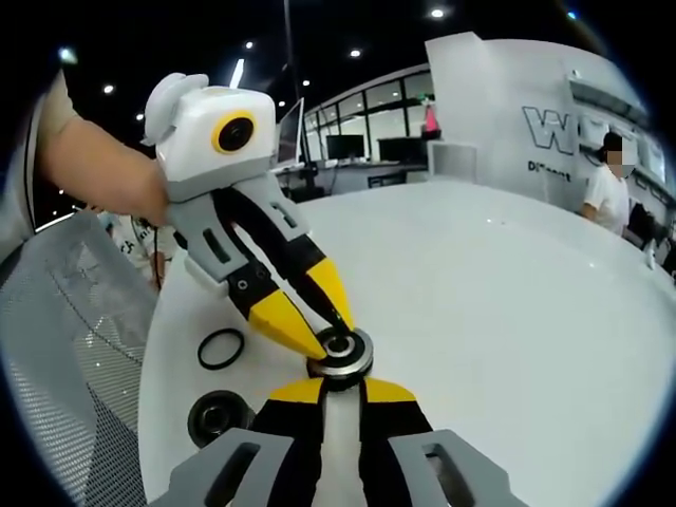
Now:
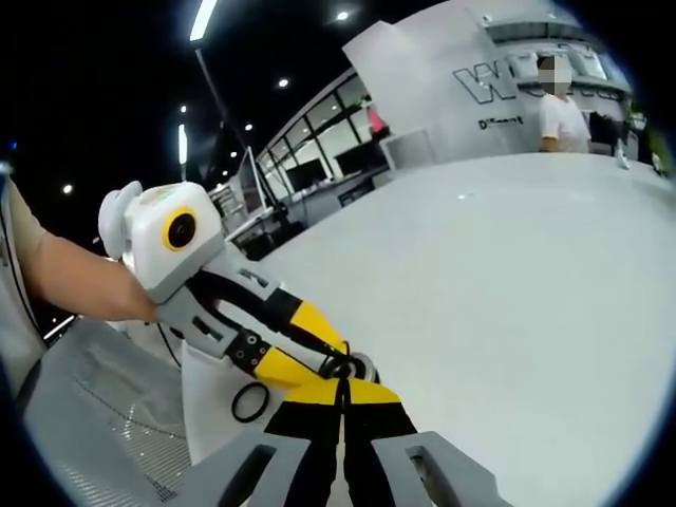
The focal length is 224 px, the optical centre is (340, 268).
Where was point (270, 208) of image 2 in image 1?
[302, 164]
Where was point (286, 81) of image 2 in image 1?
[359, 53]
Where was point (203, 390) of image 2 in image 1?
[175, 320]
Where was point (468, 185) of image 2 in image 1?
[502, 214]
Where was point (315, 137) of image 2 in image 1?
[366, 115]
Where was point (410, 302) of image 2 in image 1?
[421, 302]
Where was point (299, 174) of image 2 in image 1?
[338, 144]
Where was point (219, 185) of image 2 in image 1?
hidden
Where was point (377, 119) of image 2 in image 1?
[433, 120]
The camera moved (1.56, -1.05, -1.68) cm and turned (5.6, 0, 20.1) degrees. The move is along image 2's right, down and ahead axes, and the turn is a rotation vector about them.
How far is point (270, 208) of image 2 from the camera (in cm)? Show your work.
In image 1: (302, 164)
Lens distortion: too large to triangulate
Estimated depth ≈ 70.1 cm
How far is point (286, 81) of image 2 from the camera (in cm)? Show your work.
In image 1: (359, 53)
Lens distortion: too large to triangulate
Estimated depth ≈ 243.9 cm
